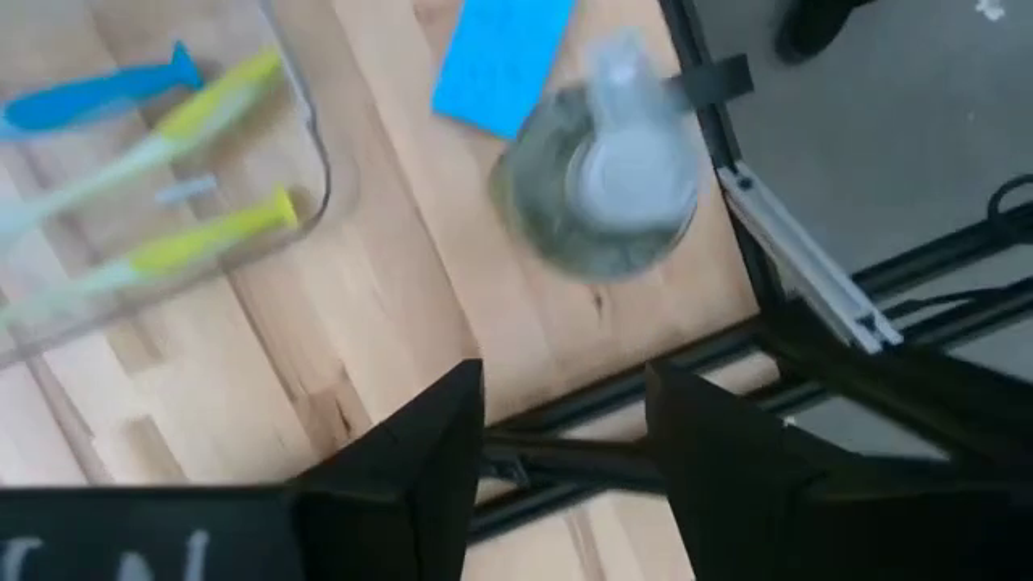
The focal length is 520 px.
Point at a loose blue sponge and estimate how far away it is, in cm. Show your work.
Position in the image: (502, 65)
Opposite edges: (451, 38), (550, 73)
Size in pixels = sqrt((550 - 451)^2 + (73 - 38)^2) = 105 px
Real size ≈ 6.5 cm
Distance = focal length * real size / size in pixels = 520 * 6.5 / 105 = 32.2 cm
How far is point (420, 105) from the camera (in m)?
0.341
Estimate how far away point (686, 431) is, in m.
0.085
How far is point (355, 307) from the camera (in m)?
0.360
